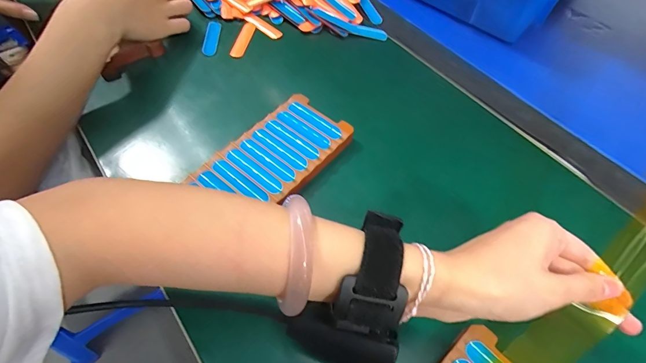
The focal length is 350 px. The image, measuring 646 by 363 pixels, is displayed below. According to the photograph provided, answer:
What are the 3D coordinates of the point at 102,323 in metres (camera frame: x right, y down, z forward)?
(-0.484, 0.314, 0.777)

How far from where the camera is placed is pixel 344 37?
0.435 metres

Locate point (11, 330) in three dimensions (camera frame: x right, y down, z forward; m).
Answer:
(-0.129, 0.062, 0.147)

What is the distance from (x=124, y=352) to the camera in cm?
87.0

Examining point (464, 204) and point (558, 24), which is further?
point (558, 24)

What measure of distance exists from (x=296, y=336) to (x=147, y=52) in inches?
13.82

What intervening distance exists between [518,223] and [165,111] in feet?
1.095

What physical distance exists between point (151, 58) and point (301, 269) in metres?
0.342

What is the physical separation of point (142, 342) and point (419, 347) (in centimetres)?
87.1

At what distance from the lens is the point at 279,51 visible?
0.417 metres

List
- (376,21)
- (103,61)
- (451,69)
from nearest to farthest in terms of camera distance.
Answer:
(103,61), (451,69), (376,21)

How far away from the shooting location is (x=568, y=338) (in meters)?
0.217

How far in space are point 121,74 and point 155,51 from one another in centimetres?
4.7

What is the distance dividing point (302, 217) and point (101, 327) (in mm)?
816

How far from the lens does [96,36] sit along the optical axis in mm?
344

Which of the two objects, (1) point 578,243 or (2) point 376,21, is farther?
(2) point 376,21

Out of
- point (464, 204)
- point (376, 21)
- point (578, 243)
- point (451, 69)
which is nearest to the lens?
point (578, 243)

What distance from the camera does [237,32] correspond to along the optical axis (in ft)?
1.442

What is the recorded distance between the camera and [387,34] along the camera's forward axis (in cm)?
43.9

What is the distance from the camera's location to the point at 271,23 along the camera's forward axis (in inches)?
17.61

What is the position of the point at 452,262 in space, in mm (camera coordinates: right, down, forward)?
(69, 43, 189)

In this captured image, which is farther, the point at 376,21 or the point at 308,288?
the point at 376,21

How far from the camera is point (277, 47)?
0.423 metres
